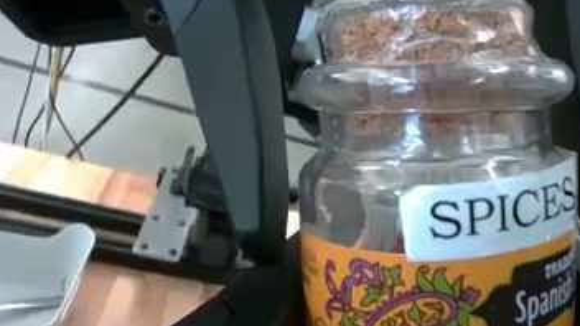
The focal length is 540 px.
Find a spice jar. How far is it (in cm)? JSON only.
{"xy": [439, 181], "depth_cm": 6.3}
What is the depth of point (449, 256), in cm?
6.4
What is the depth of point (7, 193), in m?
0.583
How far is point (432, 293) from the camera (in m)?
0.065
